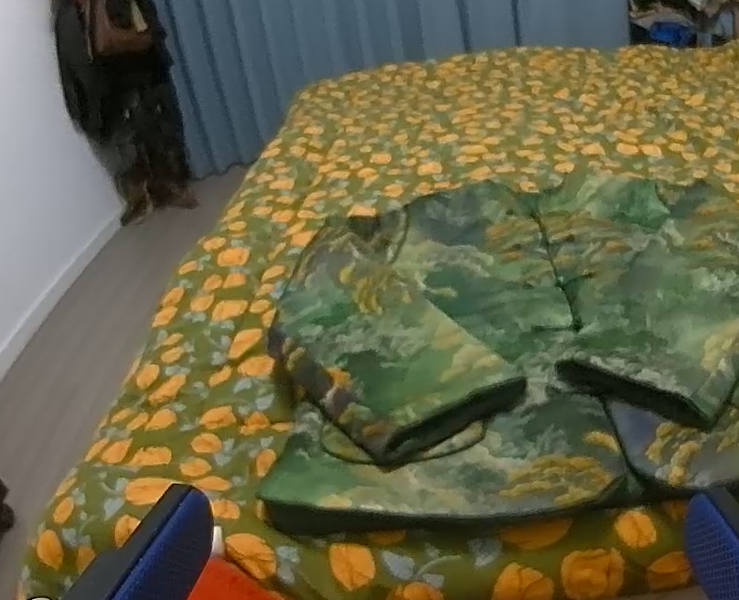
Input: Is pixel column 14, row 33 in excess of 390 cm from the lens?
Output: No
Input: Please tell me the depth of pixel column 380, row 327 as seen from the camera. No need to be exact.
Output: 56 cm
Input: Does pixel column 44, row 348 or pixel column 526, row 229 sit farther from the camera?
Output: Pixel column 44, row 348
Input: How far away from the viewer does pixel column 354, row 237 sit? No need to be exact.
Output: 70 cm
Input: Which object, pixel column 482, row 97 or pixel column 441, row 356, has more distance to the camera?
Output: Pixel column 482, row 97
